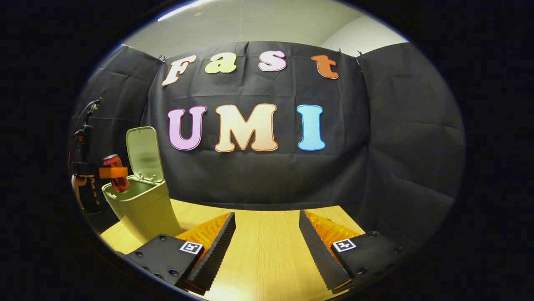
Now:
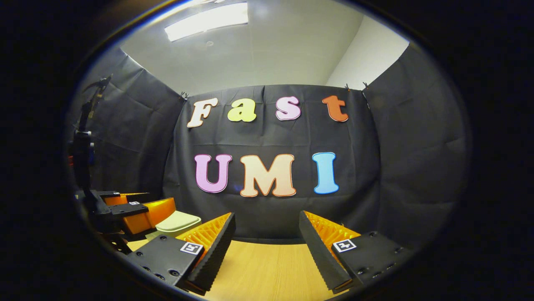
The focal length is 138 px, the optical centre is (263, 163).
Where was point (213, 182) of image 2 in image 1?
[186, 138]
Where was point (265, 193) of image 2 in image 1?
[243, 147]
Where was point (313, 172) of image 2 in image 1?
[298, 125]
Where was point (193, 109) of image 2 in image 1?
[170, 68]
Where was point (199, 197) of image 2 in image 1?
[172, 157]
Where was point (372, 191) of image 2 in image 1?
[360, 155]
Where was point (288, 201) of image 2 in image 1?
[269, 157]
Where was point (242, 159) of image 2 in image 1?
[217, 110]
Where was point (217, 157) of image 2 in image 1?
[191, 109]
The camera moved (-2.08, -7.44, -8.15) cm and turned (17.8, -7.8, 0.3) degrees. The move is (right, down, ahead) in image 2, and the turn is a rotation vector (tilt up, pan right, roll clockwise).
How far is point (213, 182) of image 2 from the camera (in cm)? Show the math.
In image 1: (186, 138)
Lens distortion: too large to triangulate
Estimated depth ≈ 91.7 cm
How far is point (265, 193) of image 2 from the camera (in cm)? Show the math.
In image 1: (243, 147)
Lens distortion: small
With the camera's turn undone = (243, 147) rotated by (-17.8, 7.8, -0.3) degrees = (262, 190)
Disparity in x = 262 - 265 = -3 px, too small to triangulate
Estimated depth ≈ 85.7 cm
